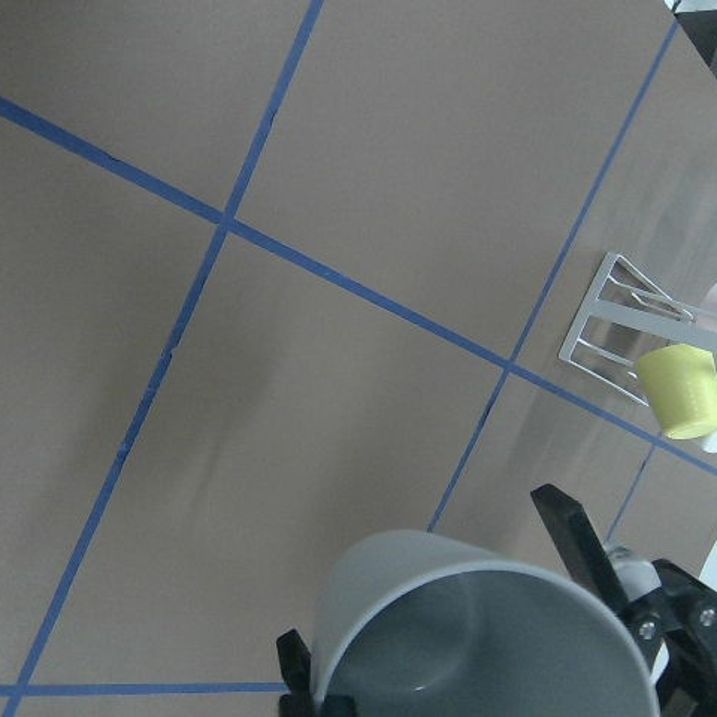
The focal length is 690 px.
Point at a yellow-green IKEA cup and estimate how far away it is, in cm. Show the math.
Position in the image: (677, 374)
Edge pixels: (669, 347), (699, 436)
Apparent span = sqrt((699 - 669)**2 + (436 - 347)**2) = 94 px
True span ~ 9.5 cm
Distance from the camera = focal length * true span / apparent span = 690 * 9.5 / 94 = 69.7 cm
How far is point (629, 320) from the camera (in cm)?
74.1
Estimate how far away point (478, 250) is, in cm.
66.5
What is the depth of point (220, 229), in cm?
50.8
